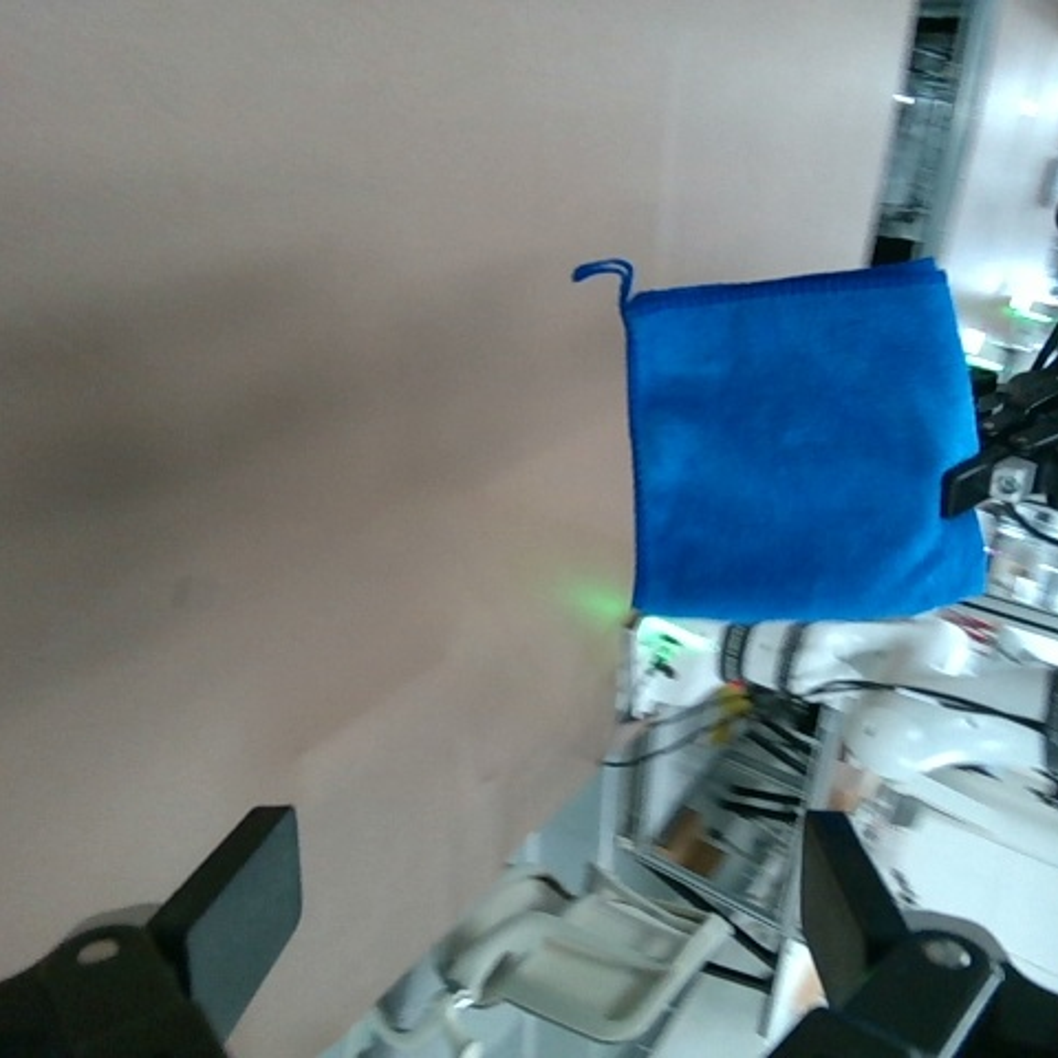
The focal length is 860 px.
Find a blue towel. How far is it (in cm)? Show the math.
Position in the image: (801, 406)
Edge pixels: (769, 280), (793, 619)
Apparent size = sqrt((793 - 769)^2 + (619 - 280)^2) = 340 px
Physical size: about 15.5 cm
Depth = focal length * physical size / apparent size = 860 * 15.5 / 340 = 39.2 cm
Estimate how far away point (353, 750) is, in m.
0.705
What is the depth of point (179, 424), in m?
0.491
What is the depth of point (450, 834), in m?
0.868
